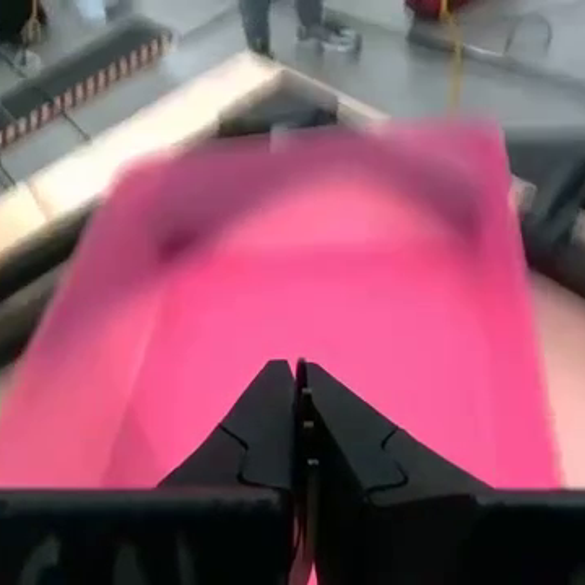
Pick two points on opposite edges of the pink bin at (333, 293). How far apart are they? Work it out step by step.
Physical span ≈ 18.6 cm
Edges: (51, 304), (532, 304)
Span in pixels = 532 - 51 = 481 px
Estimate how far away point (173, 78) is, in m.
2.336
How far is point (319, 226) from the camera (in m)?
0.295
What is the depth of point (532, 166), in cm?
25.1
